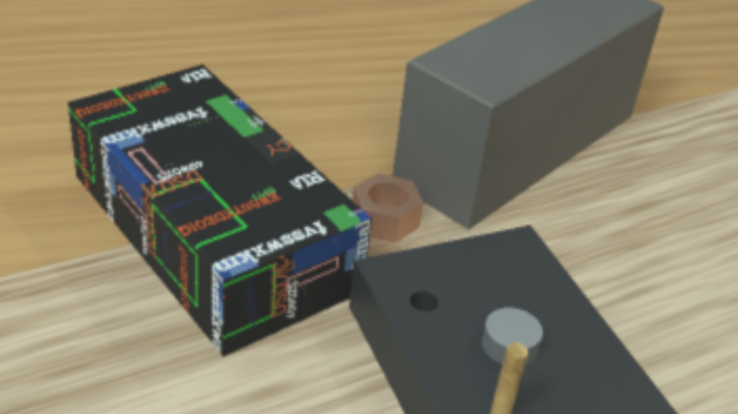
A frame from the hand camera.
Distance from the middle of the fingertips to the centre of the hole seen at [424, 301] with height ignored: 100 mm
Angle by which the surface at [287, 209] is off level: 0 deg
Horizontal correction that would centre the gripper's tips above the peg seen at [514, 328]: 90 mm
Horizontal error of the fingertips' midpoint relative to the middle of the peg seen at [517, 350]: 67 mm
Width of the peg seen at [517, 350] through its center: 5 mm
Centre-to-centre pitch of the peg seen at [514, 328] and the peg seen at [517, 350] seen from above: 23 mm
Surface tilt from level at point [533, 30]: 0 deg
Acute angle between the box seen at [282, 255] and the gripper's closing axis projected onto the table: 52 deg
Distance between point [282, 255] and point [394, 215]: 55 mm
